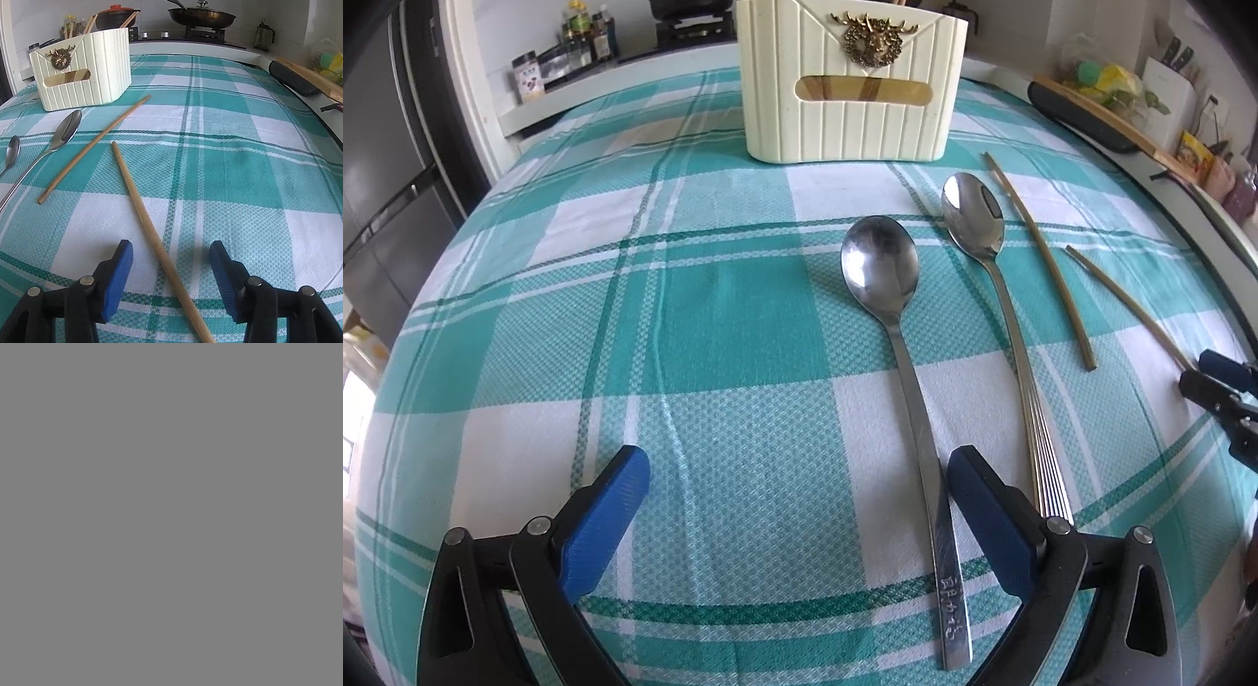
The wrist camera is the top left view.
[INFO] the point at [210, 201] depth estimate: 14.8 centimeters.
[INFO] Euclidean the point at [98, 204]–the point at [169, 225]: 6.1 centimeters.
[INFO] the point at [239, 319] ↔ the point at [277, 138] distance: 23.0 centimeters.
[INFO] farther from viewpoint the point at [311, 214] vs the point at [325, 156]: The point at [325, 156].
